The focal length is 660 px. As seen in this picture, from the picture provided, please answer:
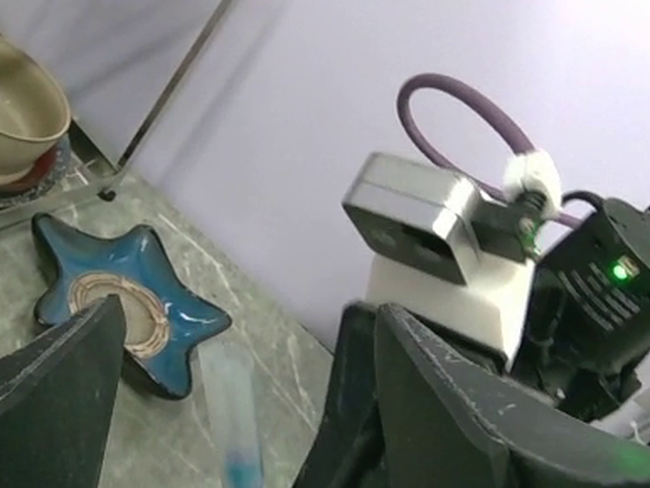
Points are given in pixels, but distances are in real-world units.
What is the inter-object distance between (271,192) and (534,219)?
65.8 centimetres

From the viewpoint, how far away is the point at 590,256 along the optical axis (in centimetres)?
27.1

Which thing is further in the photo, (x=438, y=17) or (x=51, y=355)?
(x=438, y=17)

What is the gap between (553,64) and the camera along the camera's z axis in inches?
28.60

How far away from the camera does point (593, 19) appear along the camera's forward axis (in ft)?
2.307

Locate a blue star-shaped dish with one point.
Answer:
(130, 315)

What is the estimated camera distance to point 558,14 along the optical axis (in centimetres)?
71.1

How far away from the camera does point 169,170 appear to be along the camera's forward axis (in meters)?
0.885

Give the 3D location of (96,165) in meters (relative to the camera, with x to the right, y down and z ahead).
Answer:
(-0.263, -0.090, 0.742)

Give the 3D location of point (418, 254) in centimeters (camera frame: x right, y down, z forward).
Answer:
(3.1, 0.4, 22.7)

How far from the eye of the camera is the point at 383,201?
217mm

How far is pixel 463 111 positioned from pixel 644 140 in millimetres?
190

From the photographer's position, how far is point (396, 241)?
0.227 meters

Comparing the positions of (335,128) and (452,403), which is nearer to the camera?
(452,403)

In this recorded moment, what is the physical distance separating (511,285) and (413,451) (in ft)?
0.434

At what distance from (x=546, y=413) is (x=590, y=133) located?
0.713 metres

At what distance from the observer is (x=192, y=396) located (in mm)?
619

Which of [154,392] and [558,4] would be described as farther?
[558,4]
